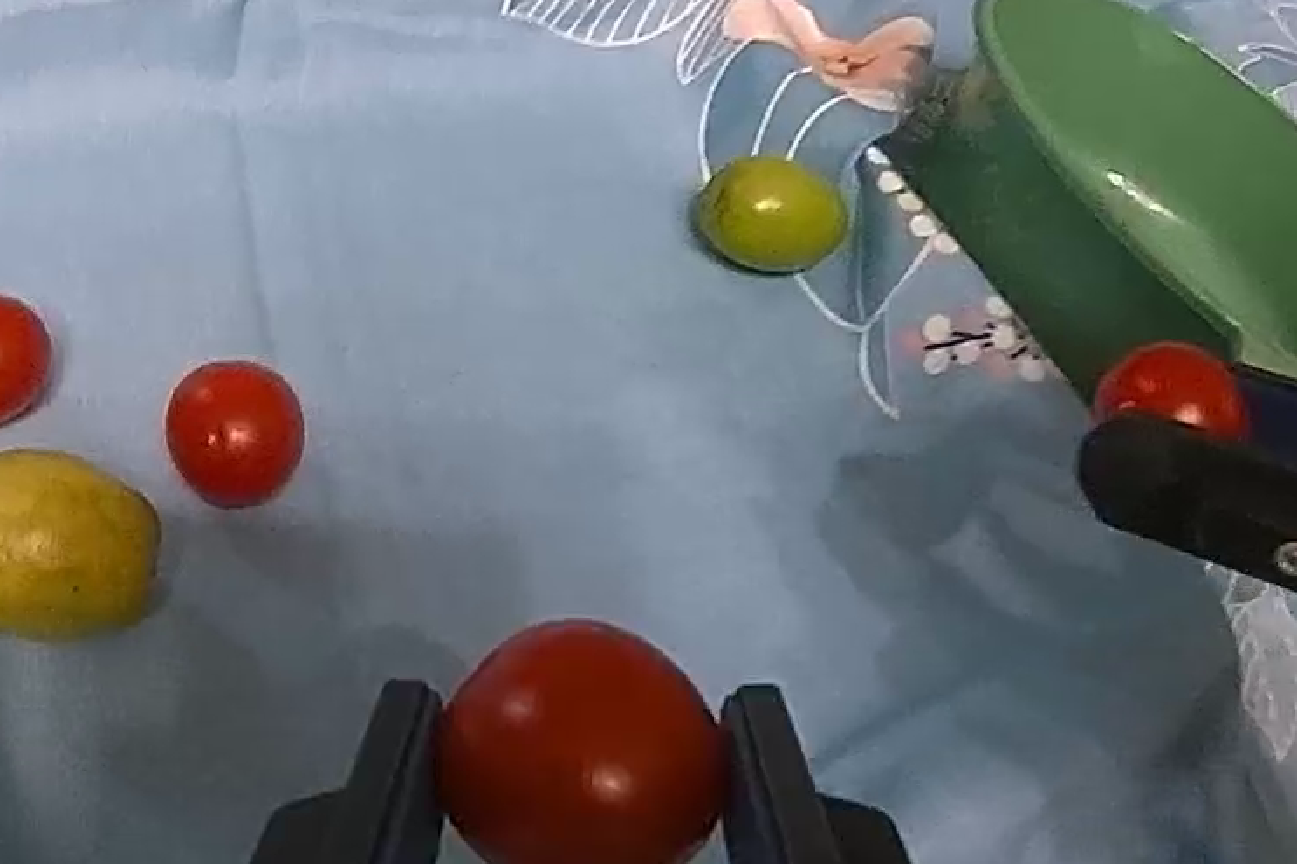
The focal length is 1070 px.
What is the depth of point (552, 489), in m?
0.238
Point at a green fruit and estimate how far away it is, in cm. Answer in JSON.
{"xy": [770, 215], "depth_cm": 28.8}
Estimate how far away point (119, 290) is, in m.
0.234
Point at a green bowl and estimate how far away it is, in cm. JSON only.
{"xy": [1111, 262], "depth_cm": 24.8}
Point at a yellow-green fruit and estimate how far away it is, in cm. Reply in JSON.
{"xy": [34, 545], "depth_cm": 16.2}
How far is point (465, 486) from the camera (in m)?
0.232
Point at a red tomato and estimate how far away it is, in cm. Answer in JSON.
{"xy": [576, 751], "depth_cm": 10.4}
